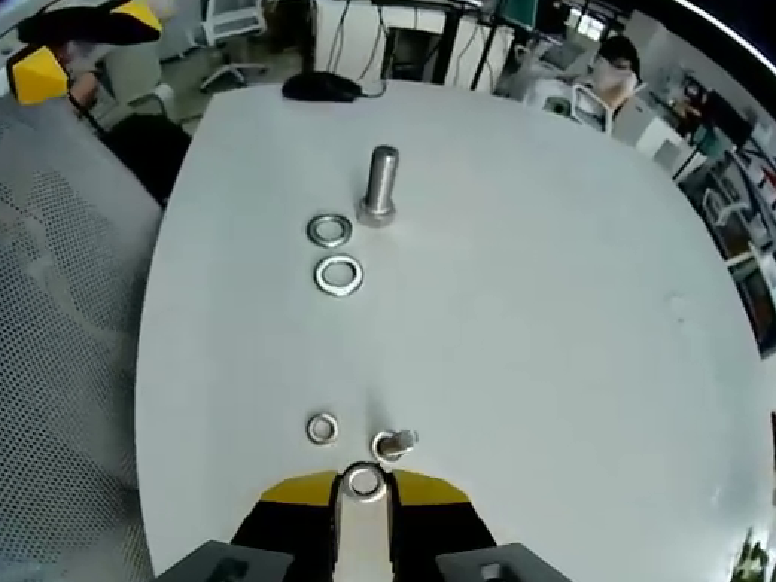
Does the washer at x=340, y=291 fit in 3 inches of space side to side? yes
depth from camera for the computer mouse 12.8 inches
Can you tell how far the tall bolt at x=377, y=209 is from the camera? 9.2 inches
